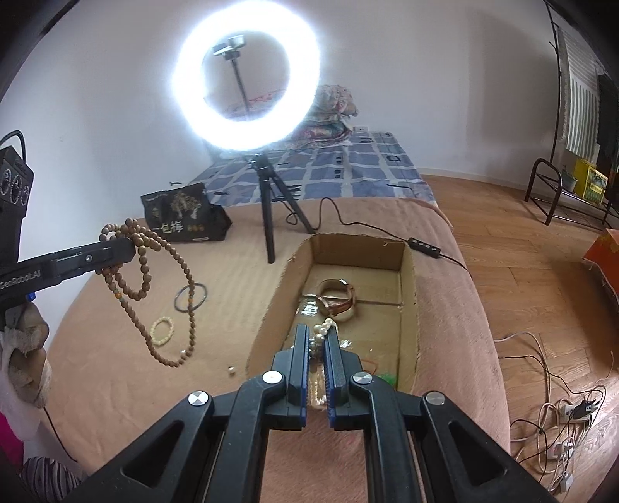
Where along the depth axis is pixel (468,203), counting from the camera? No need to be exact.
~46 inches

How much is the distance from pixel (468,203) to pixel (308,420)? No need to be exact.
~57 inches

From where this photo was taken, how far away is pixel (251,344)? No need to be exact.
~13 inches

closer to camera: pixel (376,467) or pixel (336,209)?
pixel (376,467)

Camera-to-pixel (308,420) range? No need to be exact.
~9 inches

